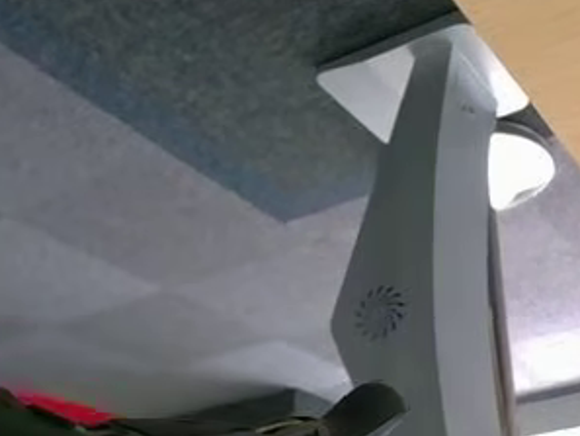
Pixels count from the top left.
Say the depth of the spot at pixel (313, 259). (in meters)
Depth: 2.285 meters.
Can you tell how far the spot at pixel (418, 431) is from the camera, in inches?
The depth is 47.2 inches.
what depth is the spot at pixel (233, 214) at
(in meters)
The depth is 2.096 meters.
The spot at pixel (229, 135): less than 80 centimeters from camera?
No.
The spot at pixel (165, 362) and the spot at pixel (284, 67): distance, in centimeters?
Roughly 164.6 centimeters in a straight line.
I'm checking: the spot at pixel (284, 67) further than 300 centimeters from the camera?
No.
